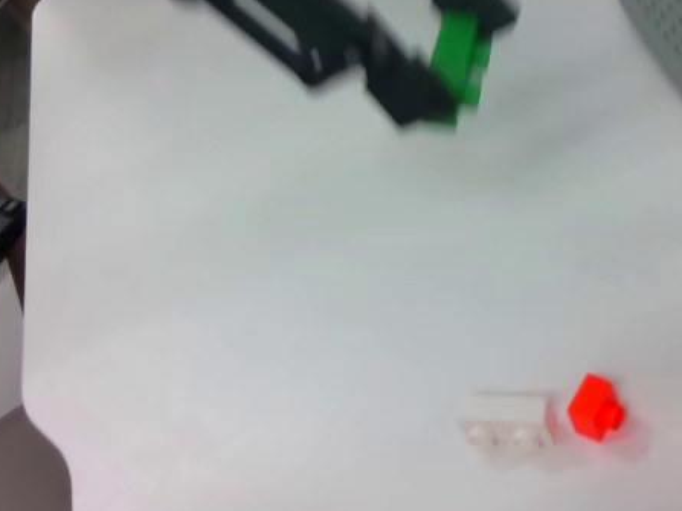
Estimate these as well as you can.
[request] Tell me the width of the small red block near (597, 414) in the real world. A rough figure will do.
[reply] 0.02 m
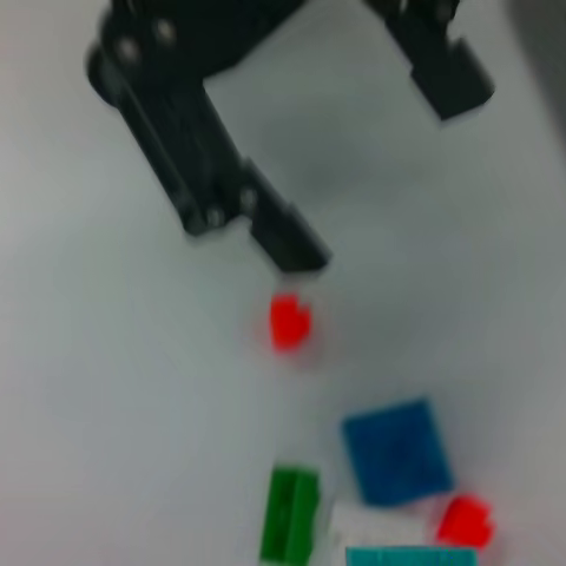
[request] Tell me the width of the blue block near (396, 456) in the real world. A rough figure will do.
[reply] 0.03 m
